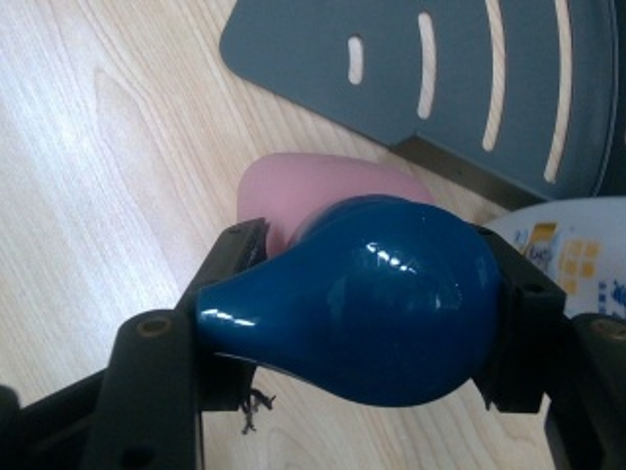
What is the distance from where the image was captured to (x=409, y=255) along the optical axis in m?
0.077

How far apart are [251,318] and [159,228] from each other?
156mm

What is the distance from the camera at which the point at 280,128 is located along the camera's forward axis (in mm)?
220

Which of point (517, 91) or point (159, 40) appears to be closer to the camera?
point (159, 40)

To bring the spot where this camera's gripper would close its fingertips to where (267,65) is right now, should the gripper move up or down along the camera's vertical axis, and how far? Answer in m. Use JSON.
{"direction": "up", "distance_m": 0.092}

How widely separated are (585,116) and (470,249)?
214 mm

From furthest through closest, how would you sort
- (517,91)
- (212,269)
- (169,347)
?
(517,91) → (212,269) → (169,347)

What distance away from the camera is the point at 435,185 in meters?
0.231

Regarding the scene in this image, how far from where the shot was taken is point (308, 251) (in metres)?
0.080

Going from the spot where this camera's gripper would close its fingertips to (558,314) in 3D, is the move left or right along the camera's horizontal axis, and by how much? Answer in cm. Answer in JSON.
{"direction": "right", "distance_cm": 3.5}

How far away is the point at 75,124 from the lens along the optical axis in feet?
0.681

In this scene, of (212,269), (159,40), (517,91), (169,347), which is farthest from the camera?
(517,91)

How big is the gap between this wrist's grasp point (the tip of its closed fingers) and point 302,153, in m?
0.111

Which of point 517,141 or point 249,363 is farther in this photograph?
point 517,141

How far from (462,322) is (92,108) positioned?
20.4 centimetres

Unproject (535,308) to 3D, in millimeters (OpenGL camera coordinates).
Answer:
(39, -13, -74)

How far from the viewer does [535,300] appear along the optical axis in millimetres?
74

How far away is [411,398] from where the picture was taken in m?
0.079

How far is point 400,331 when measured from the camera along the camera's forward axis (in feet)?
0.249

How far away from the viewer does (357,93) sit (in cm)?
22.3

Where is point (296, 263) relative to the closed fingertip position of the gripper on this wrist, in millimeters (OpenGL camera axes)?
(-12, 1, 34)

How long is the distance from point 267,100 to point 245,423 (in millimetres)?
168

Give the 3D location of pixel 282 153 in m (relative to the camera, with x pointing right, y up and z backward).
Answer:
(-0.016, 0.042, -0.218)

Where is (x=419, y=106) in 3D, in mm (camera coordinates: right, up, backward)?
(57, 69, -228)

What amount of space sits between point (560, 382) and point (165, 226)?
0.186m

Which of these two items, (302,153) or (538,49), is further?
(538,49)

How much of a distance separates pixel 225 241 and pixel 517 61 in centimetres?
21.0
